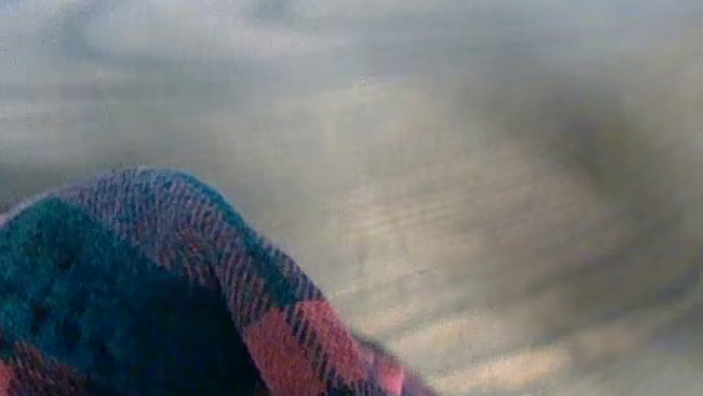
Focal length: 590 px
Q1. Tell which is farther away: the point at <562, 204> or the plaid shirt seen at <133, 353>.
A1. The point at <562, 204>.

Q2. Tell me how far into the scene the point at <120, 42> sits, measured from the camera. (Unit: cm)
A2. 30.5 centimeters.

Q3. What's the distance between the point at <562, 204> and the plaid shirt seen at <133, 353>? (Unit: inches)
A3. 10.2 inches.

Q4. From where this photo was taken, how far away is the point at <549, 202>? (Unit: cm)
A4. 33.7 centimeters.

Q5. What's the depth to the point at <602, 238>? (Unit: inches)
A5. 13.2 inches.

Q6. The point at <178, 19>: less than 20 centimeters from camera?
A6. No.

